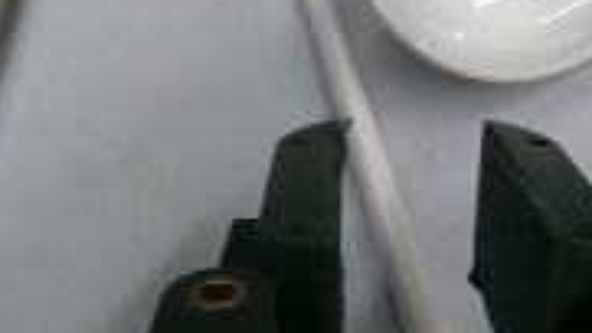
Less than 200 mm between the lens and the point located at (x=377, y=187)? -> yep
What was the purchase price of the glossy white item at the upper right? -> The purchase price cannot be determined from the photograph.
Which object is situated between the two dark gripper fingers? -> A slender, pale rod.
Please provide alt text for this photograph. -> A dark robotic gripper is positioned over a pale surface on which a thin, light-coloured rod and a shiny white rounded object rest.
